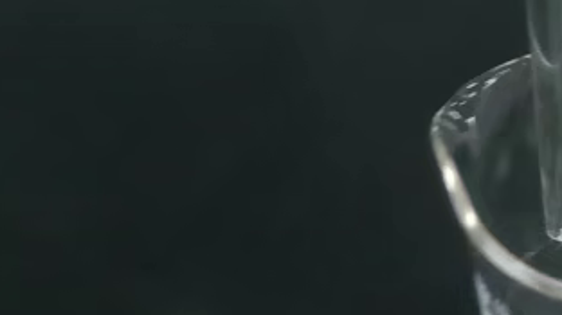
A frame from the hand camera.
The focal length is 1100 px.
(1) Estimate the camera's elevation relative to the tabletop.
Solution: The camera is at 0.319 m.
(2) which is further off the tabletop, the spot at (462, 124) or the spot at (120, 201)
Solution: The spot at (462, 124) is higher.
